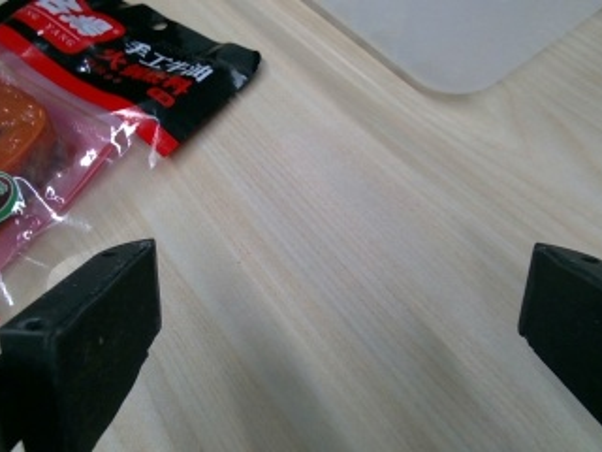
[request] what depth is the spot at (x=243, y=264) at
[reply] 13.8 cm
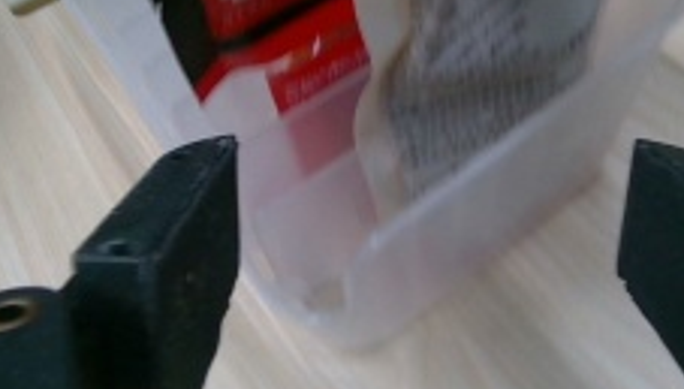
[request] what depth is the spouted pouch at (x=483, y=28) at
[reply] 16.1 cm
